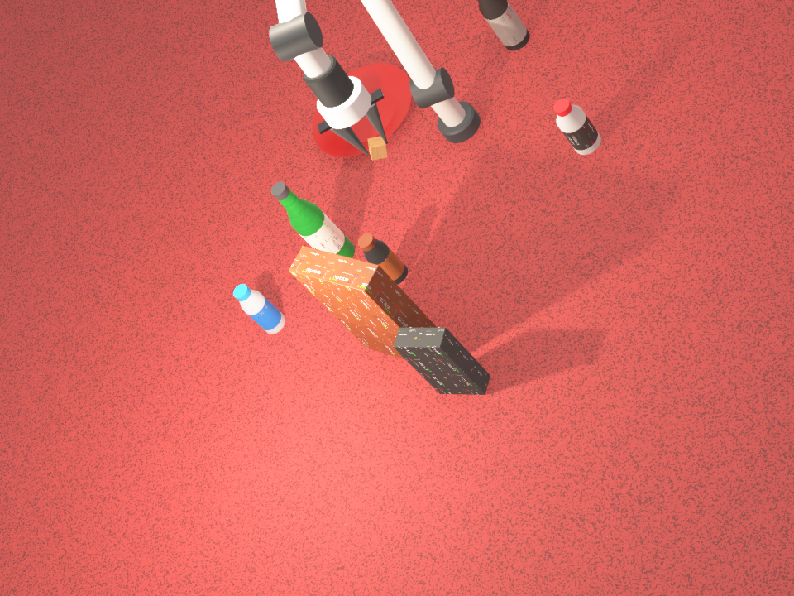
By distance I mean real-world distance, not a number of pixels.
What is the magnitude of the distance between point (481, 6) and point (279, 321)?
0.703m

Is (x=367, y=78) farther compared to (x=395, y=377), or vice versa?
(x=367, y=78)

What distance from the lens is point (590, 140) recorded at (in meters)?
3.251

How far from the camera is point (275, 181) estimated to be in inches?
143.26

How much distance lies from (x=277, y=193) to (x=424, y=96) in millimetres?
331

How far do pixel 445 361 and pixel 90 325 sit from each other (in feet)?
3.156

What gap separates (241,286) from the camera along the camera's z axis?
335.2 centimetres

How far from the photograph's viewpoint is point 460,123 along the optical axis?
11.223ft

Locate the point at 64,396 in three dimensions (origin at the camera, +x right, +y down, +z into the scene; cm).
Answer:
(-66.3, 19.5, 361.8)

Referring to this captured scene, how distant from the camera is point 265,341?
342.6 centimetres

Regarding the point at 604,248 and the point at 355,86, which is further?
the point at 604,248

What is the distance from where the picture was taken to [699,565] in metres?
2.751

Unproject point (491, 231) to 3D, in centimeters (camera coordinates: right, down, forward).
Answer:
(17.2, -12.1, 329.4)

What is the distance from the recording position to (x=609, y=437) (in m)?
2.945

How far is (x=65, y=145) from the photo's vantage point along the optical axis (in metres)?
4.027

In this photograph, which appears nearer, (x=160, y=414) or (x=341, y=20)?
(x=160, y=414)

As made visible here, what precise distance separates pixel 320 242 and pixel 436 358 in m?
0.444
